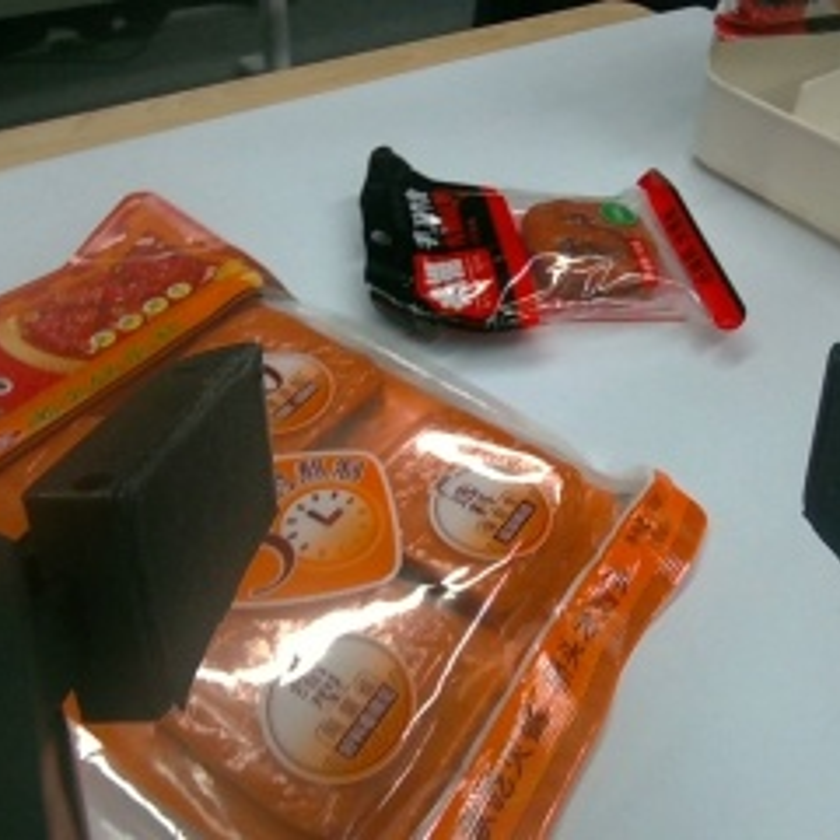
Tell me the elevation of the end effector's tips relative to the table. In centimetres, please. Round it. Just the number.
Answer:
12
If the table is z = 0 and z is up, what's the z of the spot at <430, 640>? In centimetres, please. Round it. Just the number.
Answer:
2
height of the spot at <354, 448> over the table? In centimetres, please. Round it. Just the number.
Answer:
2
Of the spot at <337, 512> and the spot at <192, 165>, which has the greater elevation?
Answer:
spot at <337, 512>
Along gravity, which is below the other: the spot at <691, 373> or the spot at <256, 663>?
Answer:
spot at <691, 373>
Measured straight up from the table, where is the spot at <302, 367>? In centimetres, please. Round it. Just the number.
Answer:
2
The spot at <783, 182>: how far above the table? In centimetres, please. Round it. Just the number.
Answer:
2
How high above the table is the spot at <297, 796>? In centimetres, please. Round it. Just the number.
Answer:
2
